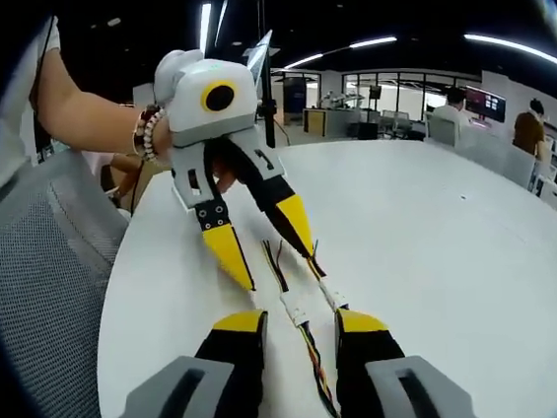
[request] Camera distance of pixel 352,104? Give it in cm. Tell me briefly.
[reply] Estimated at 520.8 cm.
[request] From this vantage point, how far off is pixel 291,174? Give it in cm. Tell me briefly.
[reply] 41.5 cm.
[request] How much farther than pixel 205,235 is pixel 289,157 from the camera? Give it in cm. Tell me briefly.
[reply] 40.3 cm farther.
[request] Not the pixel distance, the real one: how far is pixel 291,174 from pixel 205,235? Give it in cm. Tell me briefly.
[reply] roughly 29.7 cm
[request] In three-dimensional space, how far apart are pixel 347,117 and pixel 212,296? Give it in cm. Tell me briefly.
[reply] Roughly 567.3 cm in a straight line.
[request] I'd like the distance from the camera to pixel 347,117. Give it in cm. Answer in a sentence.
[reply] The camera is 491.5 cm from pixel 347,117.
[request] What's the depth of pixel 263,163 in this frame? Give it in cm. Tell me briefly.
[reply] Around 17.3 cm.
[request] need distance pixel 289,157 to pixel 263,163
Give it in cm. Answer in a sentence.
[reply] It comes to 38.5 cm.
